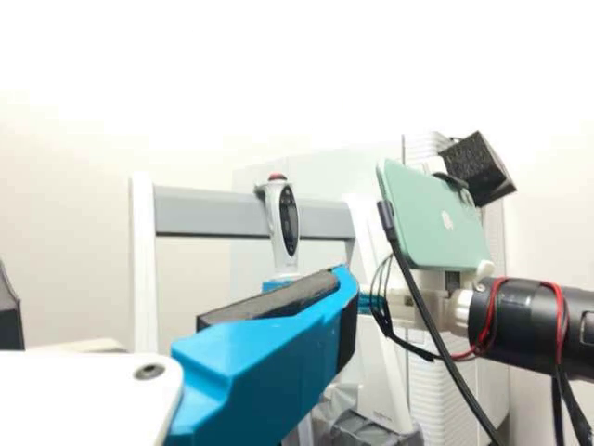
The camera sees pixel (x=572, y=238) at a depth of 691 mm.
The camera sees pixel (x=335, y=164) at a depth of 618 mm.
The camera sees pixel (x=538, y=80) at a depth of 738 mm.
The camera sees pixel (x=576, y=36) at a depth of 716 mm.
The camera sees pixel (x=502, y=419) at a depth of 652 mm.
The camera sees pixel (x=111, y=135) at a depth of 879 mm.
